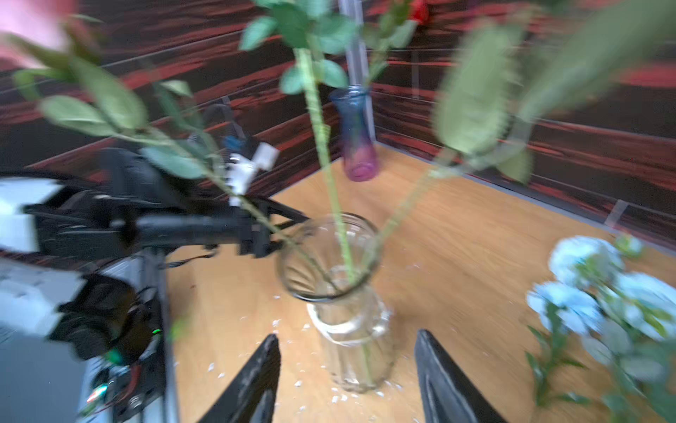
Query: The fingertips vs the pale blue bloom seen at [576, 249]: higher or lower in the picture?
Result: Lower.
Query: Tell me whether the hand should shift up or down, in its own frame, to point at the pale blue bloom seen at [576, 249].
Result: Down.
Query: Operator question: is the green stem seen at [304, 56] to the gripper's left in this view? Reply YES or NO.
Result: YES.
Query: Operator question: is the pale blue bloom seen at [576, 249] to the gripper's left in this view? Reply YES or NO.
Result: NO.
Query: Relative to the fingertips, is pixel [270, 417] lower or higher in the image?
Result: Lower.
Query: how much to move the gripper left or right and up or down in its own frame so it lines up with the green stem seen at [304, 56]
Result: Left 3.8 centimeters, up 10.9 centimeters.
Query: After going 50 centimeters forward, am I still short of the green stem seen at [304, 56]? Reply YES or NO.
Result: NO.
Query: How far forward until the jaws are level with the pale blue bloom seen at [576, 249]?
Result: 22.1 centimeters.
